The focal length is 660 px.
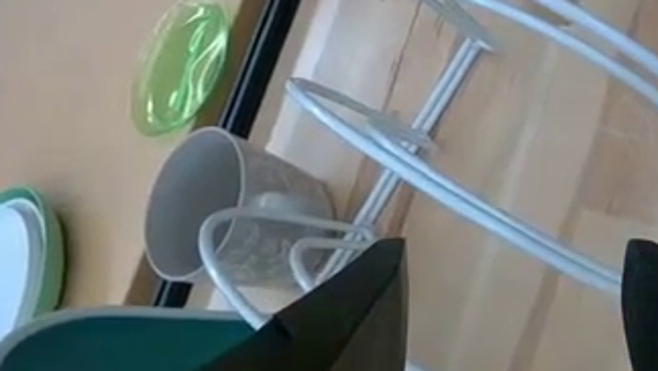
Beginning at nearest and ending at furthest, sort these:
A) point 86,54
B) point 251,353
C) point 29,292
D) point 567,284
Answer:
point 251,353, point 567,284, point 29,292, point 86,54

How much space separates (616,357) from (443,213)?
143 millimetres

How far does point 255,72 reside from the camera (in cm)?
59.1

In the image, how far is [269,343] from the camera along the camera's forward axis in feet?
0.235

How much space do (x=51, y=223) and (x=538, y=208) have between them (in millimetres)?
549

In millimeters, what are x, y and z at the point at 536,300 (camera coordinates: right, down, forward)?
(117, 65, 362)

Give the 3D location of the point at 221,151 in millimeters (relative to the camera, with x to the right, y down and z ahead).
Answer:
(-72, -24, 470)

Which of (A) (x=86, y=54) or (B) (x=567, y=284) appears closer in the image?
(B) (x=567, y=284)

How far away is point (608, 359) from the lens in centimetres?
32.6

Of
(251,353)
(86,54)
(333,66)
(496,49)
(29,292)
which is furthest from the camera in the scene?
(86,54)

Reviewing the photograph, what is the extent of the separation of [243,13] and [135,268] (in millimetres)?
263

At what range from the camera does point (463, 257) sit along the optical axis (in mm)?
403

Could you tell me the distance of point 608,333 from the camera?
329 mm

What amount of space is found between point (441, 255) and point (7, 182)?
27.81 inches

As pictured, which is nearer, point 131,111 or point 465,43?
point 465,43

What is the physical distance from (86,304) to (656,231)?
0.560 meters

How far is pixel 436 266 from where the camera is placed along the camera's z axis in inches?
16.36

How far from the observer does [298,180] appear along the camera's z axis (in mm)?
466

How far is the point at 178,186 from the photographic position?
485mm

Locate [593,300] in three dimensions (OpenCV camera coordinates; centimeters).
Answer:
(14.2, 6.2, 33.8)

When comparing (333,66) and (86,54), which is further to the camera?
(86,54)

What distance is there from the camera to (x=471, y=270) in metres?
0.398

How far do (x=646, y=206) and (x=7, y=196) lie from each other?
70.5 centimetres
